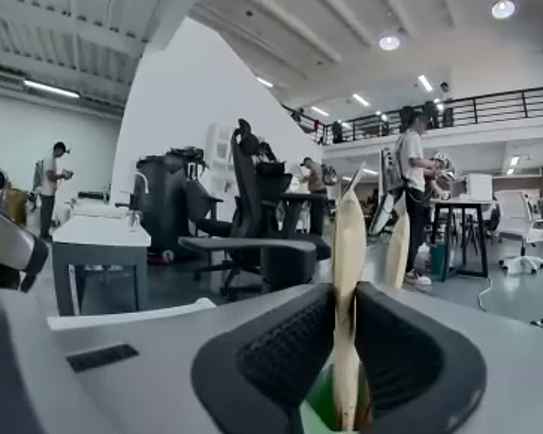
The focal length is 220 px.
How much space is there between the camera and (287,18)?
5111 mm

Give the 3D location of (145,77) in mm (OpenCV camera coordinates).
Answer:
(-1678, -1614, 2492)

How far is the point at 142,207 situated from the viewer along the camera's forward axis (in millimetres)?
2259

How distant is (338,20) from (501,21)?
469.6cm

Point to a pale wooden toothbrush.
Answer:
(347, 235)

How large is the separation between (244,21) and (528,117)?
27.372ft

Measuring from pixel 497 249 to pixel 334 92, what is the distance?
7272 mm

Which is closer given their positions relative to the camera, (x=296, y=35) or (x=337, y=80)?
(x=296, y=35)

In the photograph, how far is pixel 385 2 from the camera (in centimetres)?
370.8

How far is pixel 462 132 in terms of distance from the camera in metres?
3.800

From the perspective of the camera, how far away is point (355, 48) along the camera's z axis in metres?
5.825

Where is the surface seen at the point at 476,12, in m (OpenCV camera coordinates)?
(4.723, -5.008, 2.564)

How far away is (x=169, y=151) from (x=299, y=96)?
7723mm

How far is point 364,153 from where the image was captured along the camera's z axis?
6156 mm

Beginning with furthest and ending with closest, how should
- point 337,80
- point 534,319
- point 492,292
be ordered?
point 337,80, point 492,292, point 534,319

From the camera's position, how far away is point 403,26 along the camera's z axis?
13.599 feet

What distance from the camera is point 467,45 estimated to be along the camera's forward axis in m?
3.331
